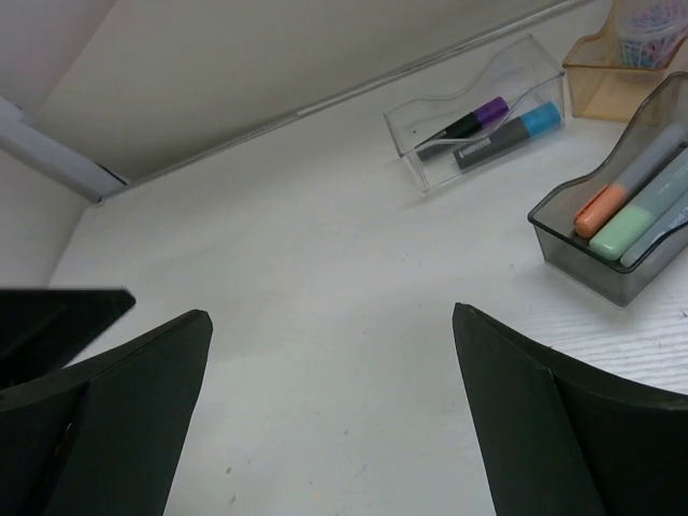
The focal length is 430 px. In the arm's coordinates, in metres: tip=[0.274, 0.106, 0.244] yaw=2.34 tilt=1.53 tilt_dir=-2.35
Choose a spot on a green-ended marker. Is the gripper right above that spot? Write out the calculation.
Green-ended marker: pixel (668, 187)
Where the gripper would land: (489, 450)
Gap right in the picture: about 0.175 m
Gap up in the picture: about 0.159 m
Picture right, in the arm's axes = (cos(yaw), sin(yaw)) = (cos(2.34), sin(2.34)) = (-0.696, 0.718)
Picture up, in the arm's axes = (-sin(yaw), cos(yaw)) = (-0.718, -0.696)
Move = gap right * picture right + gap up * picture up = 0.175 * (-0.696, 0.718) + 0.159 * (-0.718, -0.696) = (-0.236, 0.015) m
Target = tip + move = (0.274, 0.106) + (-0.236, 0.015) = (0.038, 0.121) m
Distance to move = sqrt((-0.236)^2 + 0.015^2) = 0.236 m
Lined up (within 0.02 m)? 0.236 >= 0.02, so no
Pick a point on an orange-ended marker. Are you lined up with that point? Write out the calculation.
Orange-ended marker: pixel (610, 199)
Where the gripper would land: (489, 450)
Gap right in the picture: about 0.137 m
Gap up in the picture: about 0.161 m
Picture right, in the arm's axes = (cos(yaw), sin(yaw)) = (cos(2.34), sin(2.34)) = (-0.696, 0.718)
Picture up, in the arm's axes = (-sin(yaw), cos(yaw)) = (-0.718, -0.696)
Move = gap right * picture right + gap up * picture up = 0.137 * (-0.696, 0.718) + 0.161 * (-0.718, -0.696) = (-0.211, -0.014) m
Target = tip + move = (0.274, 0.106) + (-0.211, -0.014) = (0.063, 0.092) m
Distance to move = sqrt((-0.211)^2 + (-0.014)^2) = 0.211 m
Lined up (within 0.02 m)? 0.211 >= 0.02, so no
